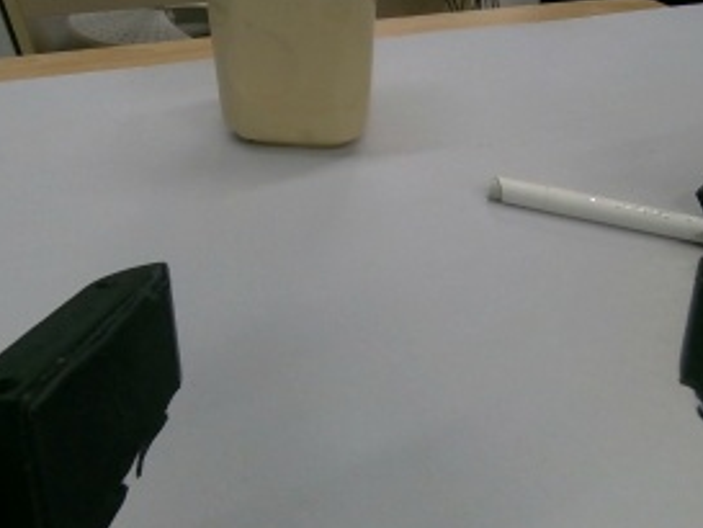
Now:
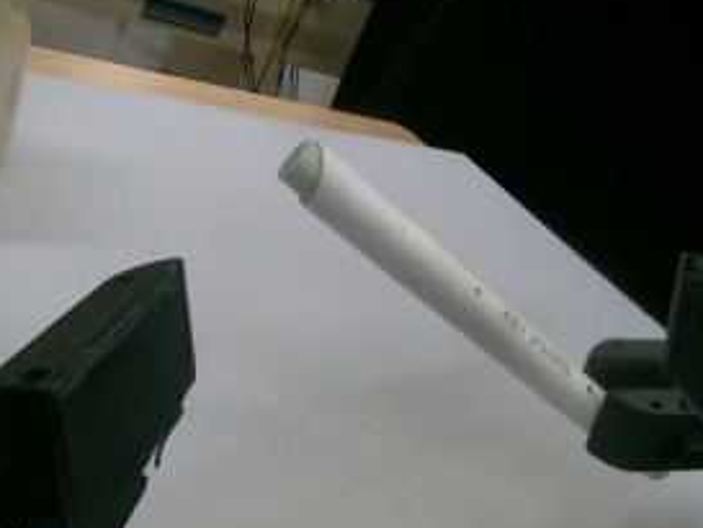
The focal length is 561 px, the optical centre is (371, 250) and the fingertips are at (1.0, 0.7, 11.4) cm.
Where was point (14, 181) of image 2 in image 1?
[376, 113]
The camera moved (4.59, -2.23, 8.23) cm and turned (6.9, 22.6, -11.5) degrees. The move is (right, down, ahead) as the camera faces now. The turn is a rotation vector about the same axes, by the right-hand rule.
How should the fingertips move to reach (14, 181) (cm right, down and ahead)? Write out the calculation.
Same point in image 1: (376, 113)
Lens distortion: small
Without the rotation = (376, 113) rotated by (-6.9, -22.6, 11.5) degrees = (170, 157)
Disparity in x = 170 - 14 = 156 px
Pixels from centre = 170 - 371 = -201 px
Depth = (focal length · move right - pixels from centre · move ahead) / disparity = (561 · 4.59 - (-201) · 8.23) / 156 = (2574.99 - (-1654.23)) / 156 = 4229.22 / 156 = 27.1 cm
Right of the camera ≈ -17.4 cm
Down from the camera ≈ -3.4 cm
From the fingertips = (right, down, depth) - fingertips = (-17.4, -3.4, 27.1) - (1.0, 0.7, 11.4) = (-18.4, -4.1, 15.7) cm
Is that point where the fingertips would close? no
